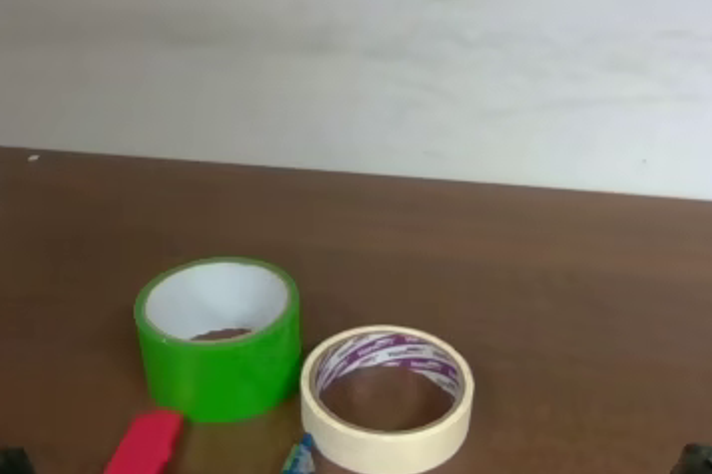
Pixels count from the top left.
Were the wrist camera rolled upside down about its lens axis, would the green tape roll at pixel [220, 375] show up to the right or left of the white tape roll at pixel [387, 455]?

right

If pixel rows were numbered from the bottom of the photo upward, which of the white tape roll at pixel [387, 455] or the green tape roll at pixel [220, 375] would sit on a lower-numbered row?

the white tape roll

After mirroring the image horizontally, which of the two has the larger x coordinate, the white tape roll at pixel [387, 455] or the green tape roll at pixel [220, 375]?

the green tape roll

